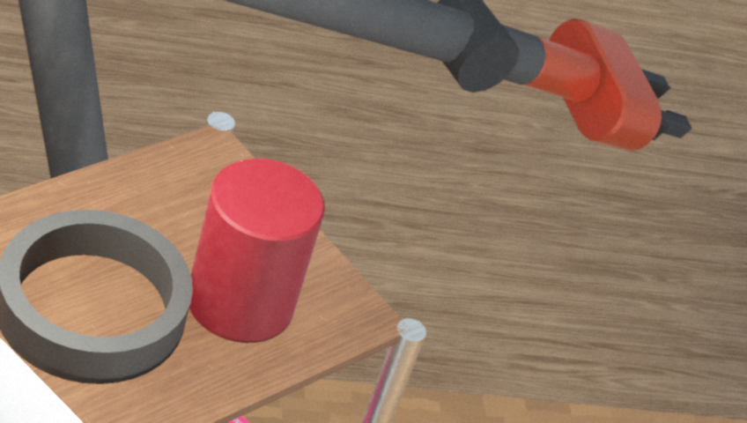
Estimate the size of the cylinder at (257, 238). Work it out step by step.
Real span ≈ 9.4 cm
Opposite edges: (232, 340), (277, 161)
Apparent span = sqrt((277 - 232)^2 + (340 - 161)^2) = 185 px
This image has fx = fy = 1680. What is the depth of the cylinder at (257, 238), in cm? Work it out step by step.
Distance = focal length * real span / apparent span = 1680 * 9.4 / 185 = 85.4 cm
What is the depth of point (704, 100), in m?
3.241
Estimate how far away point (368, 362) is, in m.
2.556
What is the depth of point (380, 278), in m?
2.690
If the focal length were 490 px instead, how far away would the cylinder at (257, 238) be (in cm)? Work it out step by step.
Distance = focal length * real span / apparent span = 490 * 9.4 / 185 = 24.9 cm
